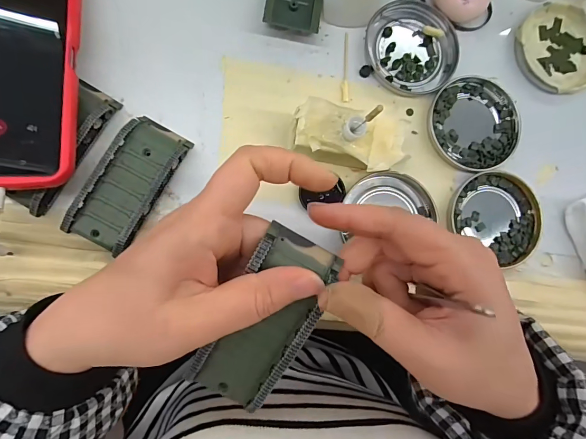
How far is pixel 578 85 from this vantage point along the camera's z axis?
30.9cm

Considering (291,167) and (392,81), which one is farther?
(392,81)

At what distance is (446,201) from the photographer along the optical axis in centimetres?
29.3

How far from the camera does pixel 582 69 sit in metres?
0.316

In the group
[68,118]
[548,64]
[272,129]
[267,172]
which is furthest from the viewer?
[548,64]

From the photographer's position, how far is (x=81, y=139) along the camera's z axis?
240 mm

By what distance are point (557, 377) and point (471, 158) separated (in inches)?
6.71

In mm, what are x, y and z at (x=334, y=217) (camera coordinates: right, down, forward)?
(20, -1, 173)

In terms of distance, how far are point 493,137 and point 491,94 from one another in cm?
3.8

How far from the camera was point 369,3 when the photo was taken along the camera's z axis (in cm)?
26.8

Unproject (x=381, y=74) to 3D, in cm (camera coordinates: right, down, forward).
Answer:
(7.3, -11.9, 28.8)

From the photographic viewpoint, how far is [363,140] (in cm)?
25.3

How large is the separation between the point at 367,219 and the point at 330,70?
0.170 m

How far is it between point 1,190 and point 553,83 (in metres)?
0.426

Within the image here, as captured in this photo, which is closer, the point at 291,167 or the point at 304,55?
the point at 291,167

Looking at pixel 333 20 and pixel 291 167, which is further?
pixel 333 20

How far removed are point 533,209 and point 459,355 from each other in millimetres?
198

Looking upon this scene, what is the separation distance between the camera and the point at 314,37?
0.286 m

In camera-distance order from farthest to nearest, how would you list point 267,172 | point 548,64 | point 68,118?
point 548,64 → point 68,118 → point 267,172

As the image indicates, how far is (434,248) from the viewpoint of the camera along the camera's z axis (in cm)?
15.8

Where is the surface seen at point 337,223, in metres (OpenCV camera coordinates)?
(0.022, 0.002, 0.173)

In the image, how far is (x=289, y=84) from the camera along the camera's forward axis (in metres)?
0.283
